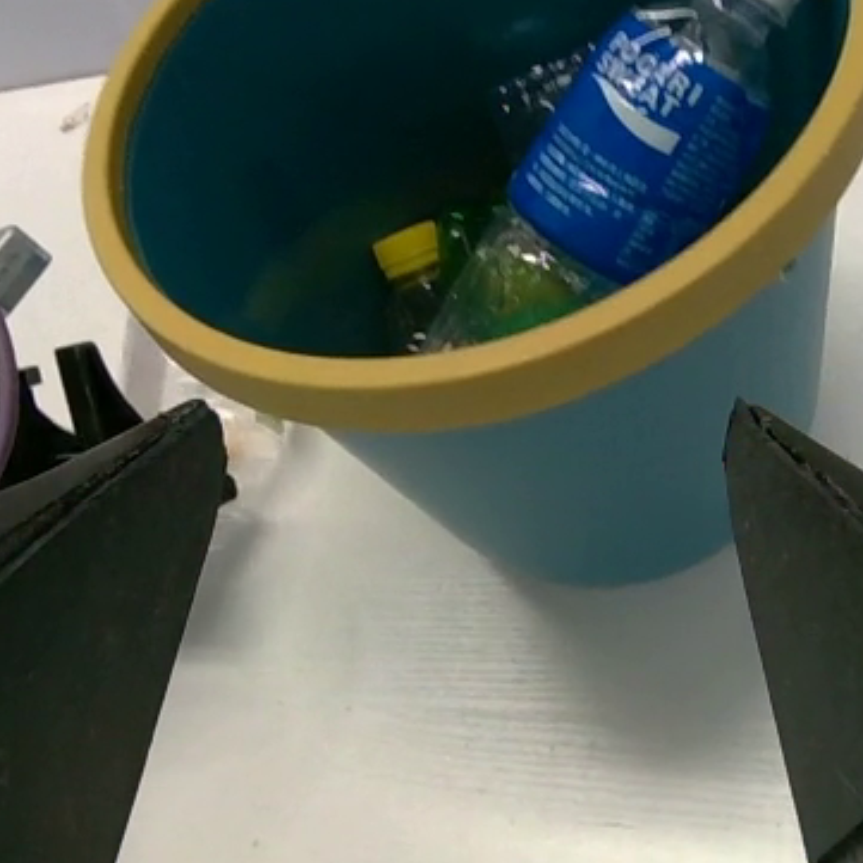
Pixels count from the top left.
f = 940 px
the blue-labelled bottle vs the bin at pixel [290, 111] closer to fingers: the blue-labelled bottle
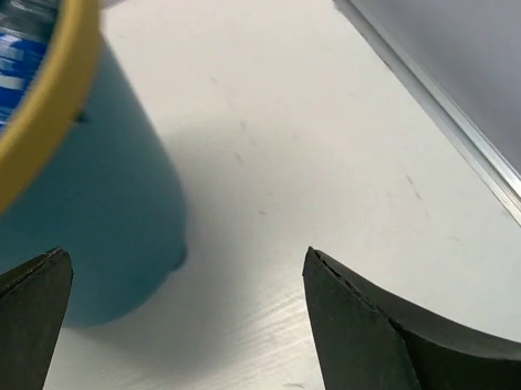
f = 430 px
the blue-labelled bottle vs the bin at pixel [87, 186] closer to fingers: the bin
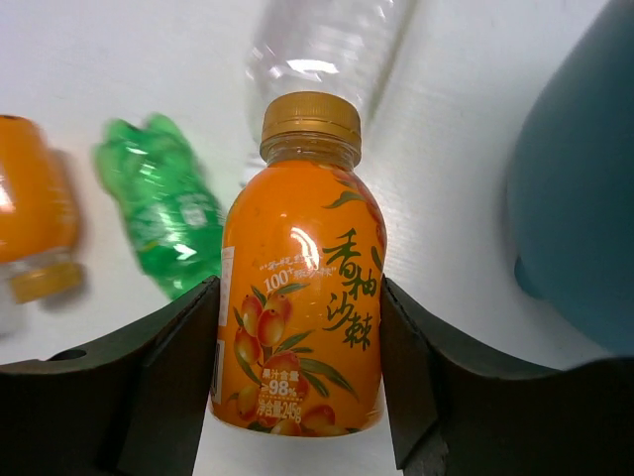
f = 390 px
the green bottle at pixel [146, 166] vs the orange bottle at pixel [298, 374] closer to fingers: the orange bottle
